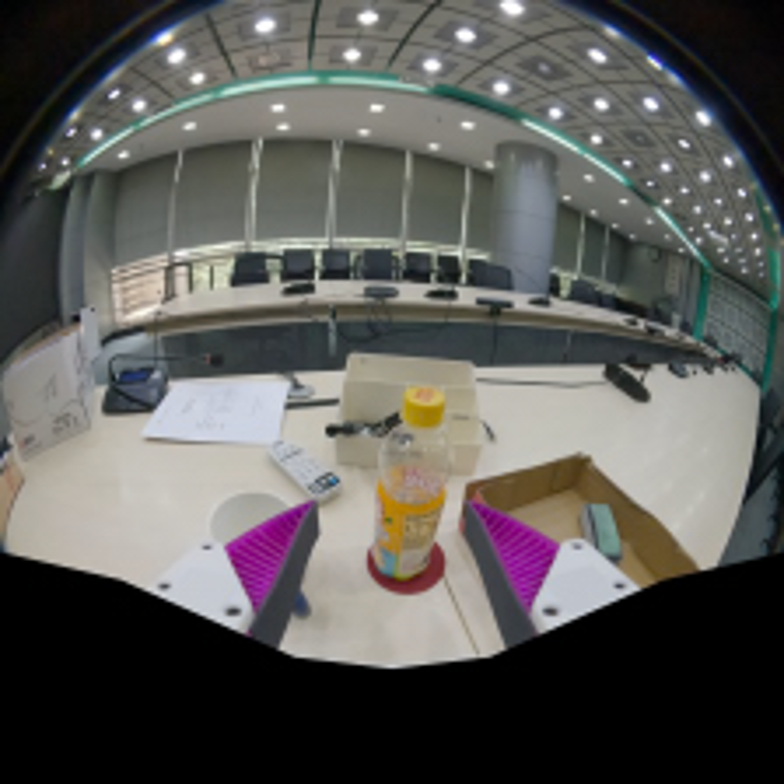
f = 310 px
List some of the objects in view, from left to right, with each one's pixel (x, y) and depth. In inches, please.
white paper sheet: [194, 411], 20.5 in
black office chair: [250, 267], 147.9 in
black office chair: [299, 264], 169.1 in
white remote control: [306, 470], 15.8 in
black office chair: [337, 260], 178.2 in
beige box: [372, 383], 19.3 in
black office chair: [376, 264], 179.6 in
plastic bottle: [414, 453], 8.5 in
black office chair: [418, 264], 203.0 in
red round coaster: [435, 568], 11.7 in
black office chair: [449, 271], 218.4 in
black office chair: [495, 274], 124.4 in
open cardboard box: [551, 498], 15.7 in
black office chair: [579, 288], 127.6 in
green eraser: [600, 523], 12.1 in
black office chair: [607, 299], 136.4 in

